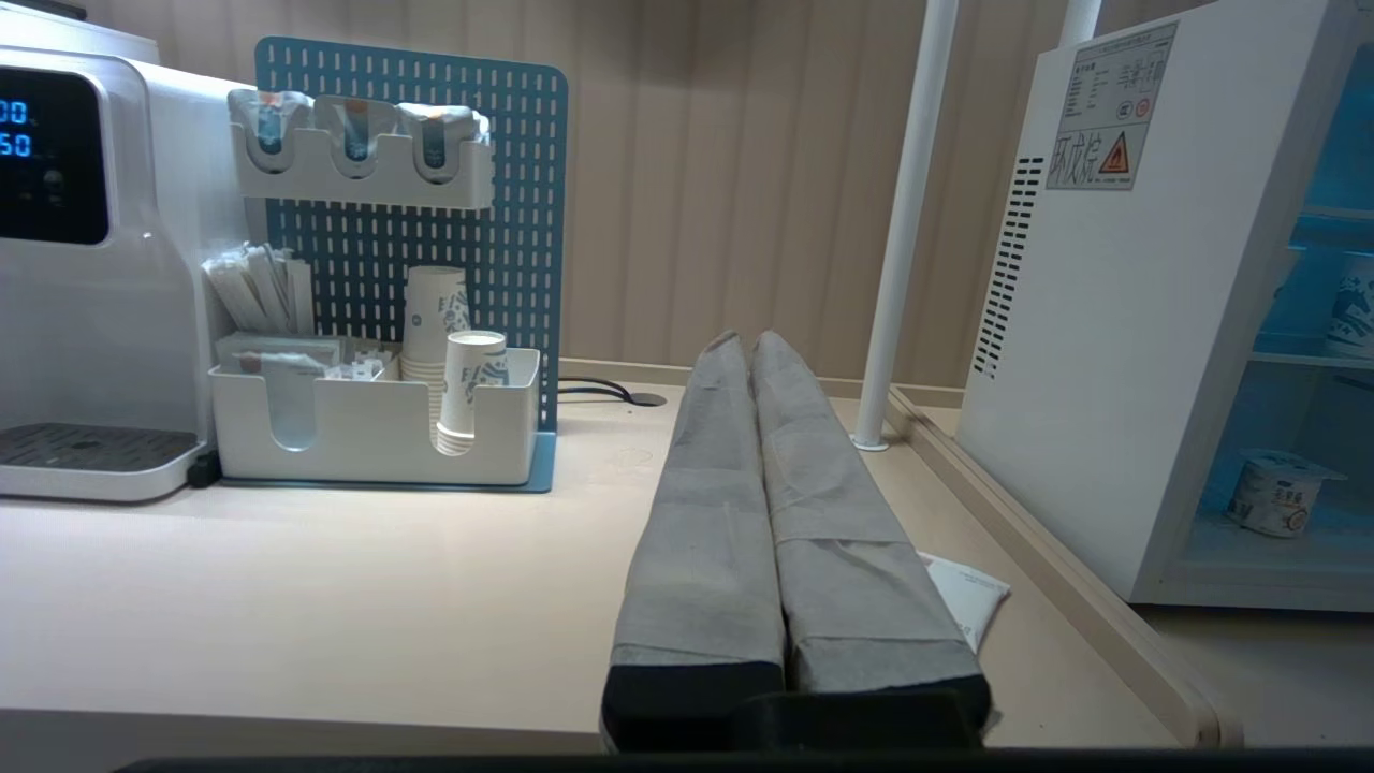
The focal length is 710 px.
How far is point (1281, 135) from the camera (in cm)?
44.8
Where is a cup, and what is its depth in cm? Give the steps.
Position in the image: (474, 366)
Edges: (470, 435), (481, 330)
Apparent size = √((481 − 470)² + (435 − 330)²) = 106 px
True size ≈ 9.8 cm
Distance from the camera = focal length × true size / apparent size = 710 × 9.8 / 106 = 65.6 cm
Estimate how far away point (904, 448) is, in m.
0.89
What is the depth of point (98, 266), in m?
0.56
